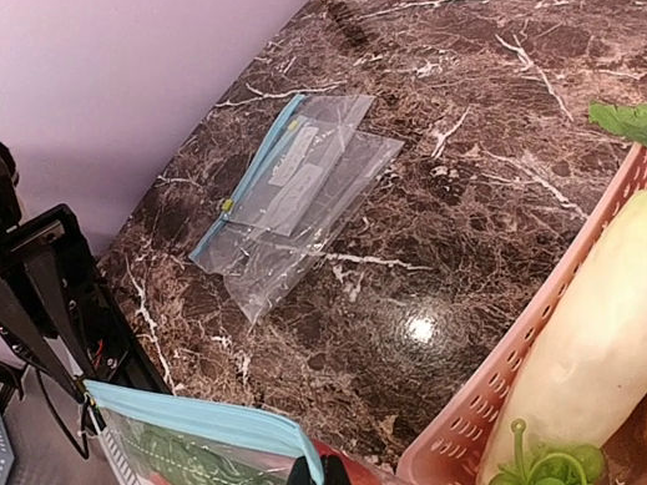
[request] The surface at (307, 283) or the surface at (551, 422), which one's closer?
A: the surface at (307, 283) B: the surface at (551, 422)
[reply] B
[request] Which of the surface at (443, 262) and the surface at (316, 77) is at the greater distance from the camera?
A: the surface at (316, 77) B: the surface at (443, 262)
[reply] A
[request] Can you estimate how far the surface at (316, 77) is from the surface at (551, 422)?
A: 30.3 centimeters B: 92.8 centimeters C: 53.0 centimeters D: 17.3 centimeters
[reply] C
[request] Give the 3D distance separating the surface at (318, 43) and the surface at (30, 54).
A: 211.5 centimeters B: 46.9 centimeters C: 128.0 centimeters D: 77.5 centimeters
[reply] B
